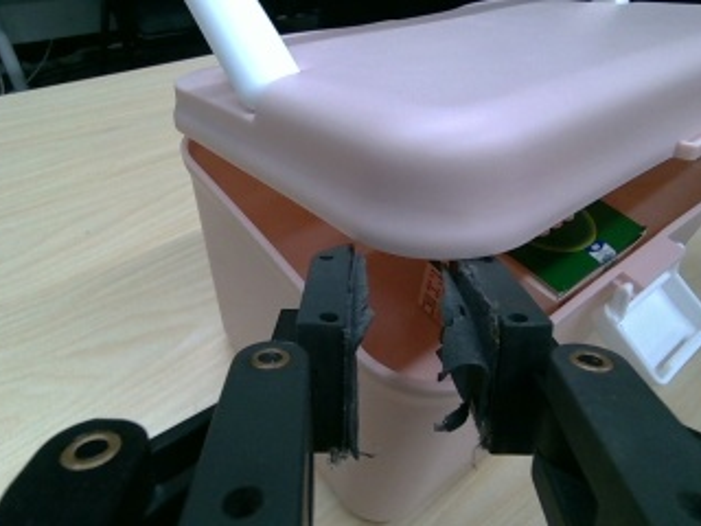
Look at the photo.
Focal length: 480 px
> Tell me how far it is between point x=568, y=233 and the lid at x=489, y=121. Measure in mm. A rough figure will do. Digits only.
177
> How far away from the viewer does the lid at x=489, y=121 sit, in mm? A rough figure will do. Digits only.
92
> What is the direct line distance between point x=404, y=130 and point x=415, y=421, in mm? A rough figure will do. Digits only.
76
